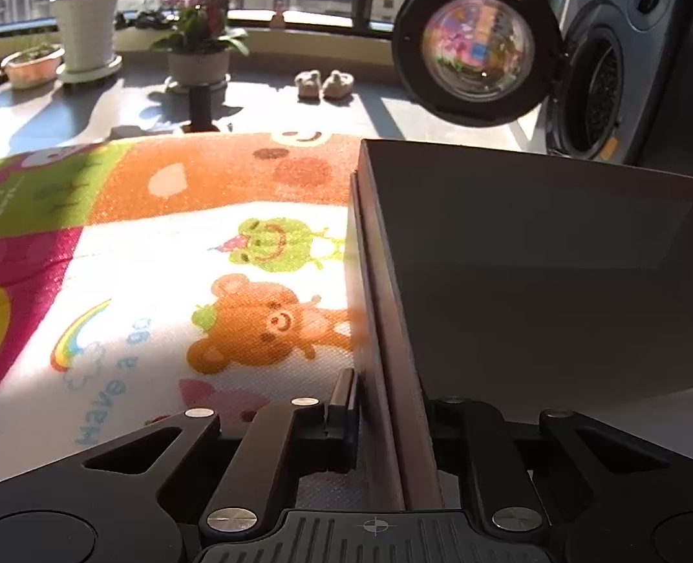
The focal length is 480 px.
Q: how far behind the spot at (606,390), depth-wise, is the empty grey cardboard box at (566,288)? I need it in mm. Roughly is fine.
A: 40
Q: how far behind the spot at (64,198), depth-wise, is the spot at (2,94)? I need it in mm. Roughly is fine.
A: 1459
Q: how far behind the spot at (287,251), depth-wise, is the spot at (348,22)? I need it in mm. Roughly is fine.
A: 1773
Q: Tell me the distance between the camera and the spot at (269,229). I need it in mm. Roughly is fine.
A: 257
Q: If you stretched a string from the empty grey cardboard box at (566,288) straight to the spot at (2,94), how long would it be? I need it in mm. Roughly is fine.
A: 2522
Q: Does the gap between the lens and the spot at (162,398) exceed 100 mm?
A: Yep.
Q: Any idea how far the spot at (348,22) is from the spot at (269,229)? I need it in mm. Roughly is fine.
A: 2108
